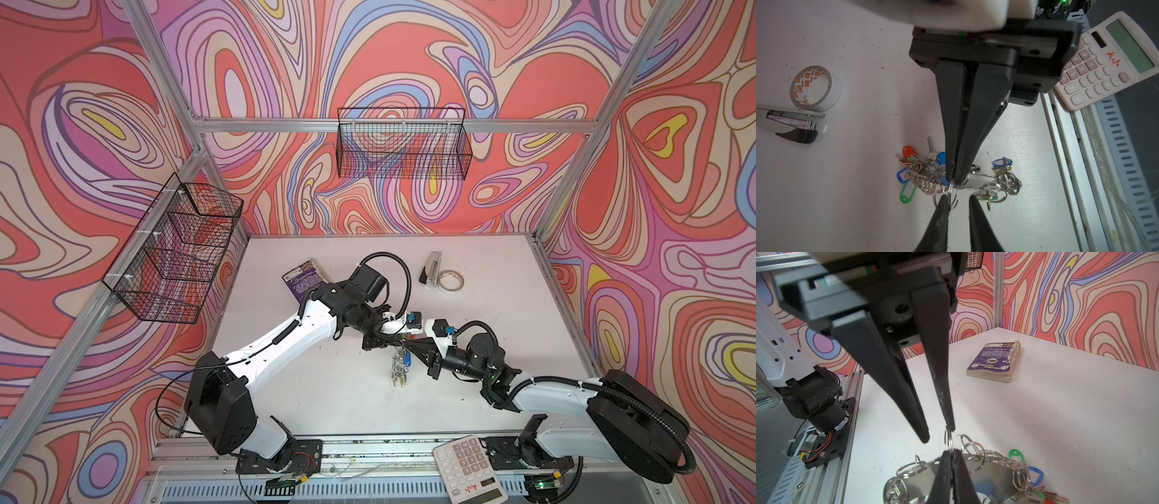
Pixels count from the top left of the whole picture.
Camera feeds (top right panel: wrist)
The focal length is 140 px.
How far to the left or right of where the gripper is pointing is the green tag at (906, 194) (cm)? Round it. 9 cm left
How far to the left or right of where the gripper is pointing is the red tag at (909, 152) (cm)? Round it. 9 cm left
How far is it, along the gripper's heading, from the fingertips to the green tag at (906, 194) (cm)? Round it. 12 cm
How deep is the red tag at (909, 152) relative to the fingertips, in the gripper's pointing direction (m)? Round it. 0.16 m
